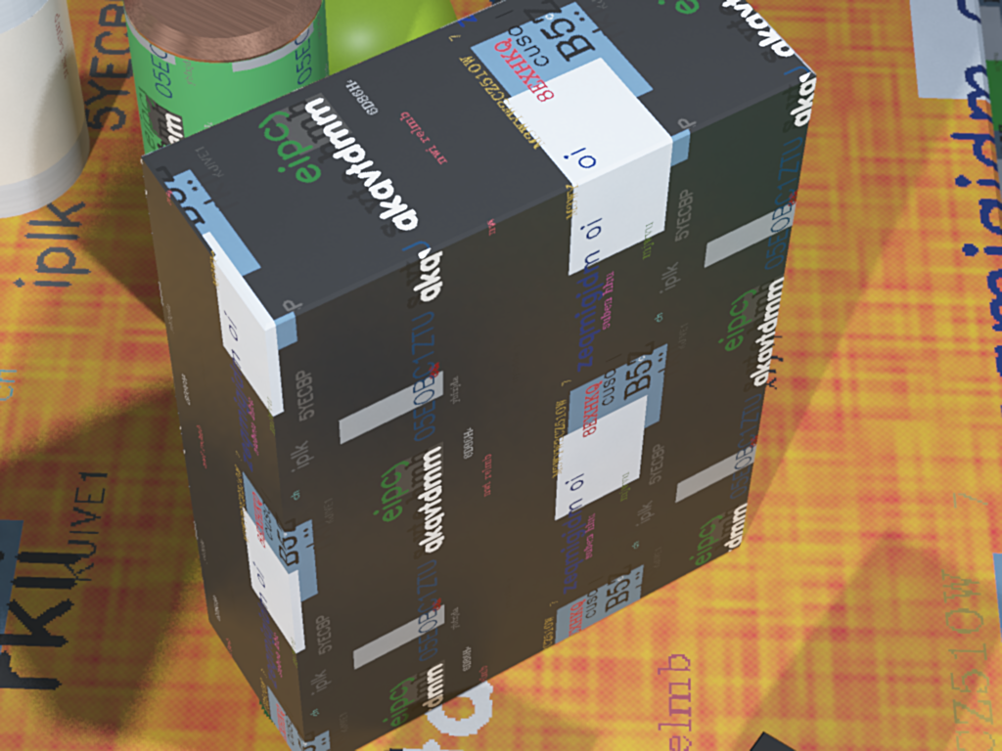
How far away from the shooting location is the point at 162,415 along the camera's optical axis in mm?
750

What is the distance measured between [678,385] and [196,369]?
0.124 meters

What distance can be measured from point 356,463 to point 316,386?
0.036 metres

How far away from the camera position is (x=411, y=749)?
685mm

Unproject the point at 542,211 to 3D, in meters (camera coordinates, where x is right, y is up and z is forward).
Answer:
(0.009, 0.035, 0.550)

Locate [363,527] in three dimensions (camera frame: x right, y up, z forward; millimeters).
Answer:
(-32, -36, 603)

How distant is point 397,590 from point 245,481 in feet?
0.188

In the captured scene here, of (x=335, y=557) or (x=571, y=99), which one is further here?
(x=335, y=557)

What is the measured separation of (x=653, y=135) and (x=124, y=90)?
0.314 metres

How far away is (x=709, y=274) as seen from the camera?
60.8 cm

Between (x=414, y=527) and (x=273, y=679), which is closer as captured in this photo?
(x=414, y=527)

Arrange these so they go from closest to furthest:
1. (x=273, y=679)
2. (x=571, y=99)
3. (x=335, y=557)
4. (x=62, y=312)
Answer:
(x=571, y=99)
(x=335, y=557)
(x=273, y=679)
(x=62, y=312)

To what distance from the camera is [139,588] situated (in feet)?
2.343

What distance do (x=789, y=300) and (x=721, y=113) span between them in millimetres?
223

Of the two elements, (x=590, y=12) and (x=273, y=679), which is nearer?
(x=590, y=12)

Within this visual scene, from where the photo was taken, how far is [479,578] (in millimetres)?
653

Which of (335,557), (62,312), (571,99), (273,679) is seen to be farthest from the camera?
(62,312)

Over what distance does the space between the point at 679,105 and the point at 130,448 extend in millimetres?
245

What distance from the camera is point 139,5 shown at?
0.665m

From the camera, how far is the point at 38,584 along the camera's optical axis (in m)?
0.714

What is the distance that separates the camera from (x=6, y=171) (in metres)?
0.779

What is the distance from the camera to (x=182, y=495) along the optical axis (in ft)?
2.406

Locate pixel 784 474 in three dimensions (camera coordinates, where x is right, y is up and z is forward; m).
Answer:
(0.082, -0.029, 0.741)
